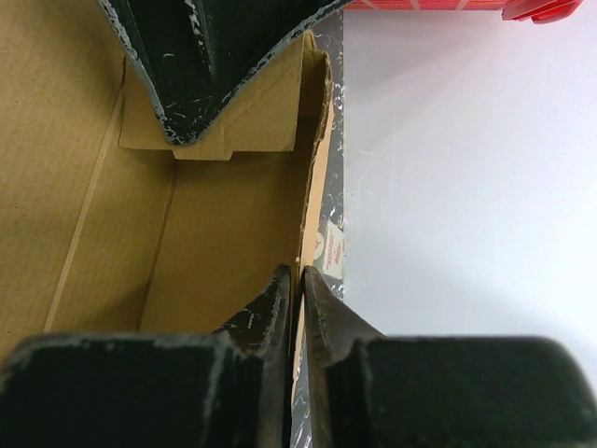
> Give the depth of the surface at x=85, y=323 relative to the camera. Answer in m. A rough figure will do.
0.16 m
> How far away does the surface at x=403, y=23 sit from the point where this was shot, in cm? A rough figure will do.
55 cm
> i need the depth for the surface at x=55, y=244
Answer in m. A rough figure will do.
0.14 m
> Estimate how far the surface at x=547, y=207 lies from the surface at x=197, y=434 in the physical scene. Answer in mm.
660 mm
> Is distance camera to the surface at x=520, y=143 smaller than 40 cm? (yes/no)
no
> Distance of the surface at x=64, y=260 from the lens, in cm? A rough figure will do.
14 cm
